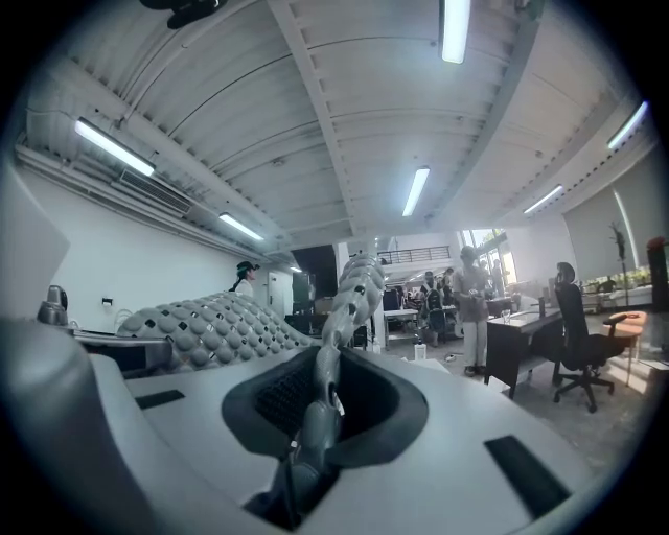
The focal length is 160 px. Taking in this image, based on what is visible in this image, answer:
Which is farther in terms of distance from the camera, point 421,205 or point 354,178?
point 421,205

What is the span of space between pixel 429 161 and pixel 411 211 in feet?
2.91

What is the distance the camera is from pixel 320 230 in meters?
3.80

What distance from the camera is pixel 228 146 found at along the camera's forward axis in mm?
1323

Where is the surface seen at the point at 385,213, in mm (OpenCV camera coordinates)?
(1080, -1176, 3111)

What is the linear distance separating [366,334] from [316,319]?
3.627 feet

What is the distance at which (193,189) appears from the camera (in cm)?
178.9

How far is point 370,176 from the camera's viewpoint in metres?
2.05

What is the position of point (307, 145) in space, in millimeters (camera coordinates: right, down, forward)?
(-292, -1420, 1521)

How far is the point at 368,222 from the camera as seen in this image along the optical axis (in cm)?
345.4

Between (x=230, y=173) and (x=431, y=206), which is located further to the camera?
(x=431, y=206)

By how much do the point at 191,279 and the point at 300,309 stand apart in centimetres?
254.1

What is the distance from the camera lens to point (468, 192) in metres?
2.23

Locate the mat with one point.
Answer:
(222, 330)

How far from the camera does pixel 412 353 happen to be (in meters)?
2.54

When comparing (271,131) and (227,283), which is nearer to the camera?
(271,131)

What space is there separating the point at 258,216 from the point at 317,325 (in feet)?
8.31

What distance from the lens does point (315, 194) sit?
2428 millimetres
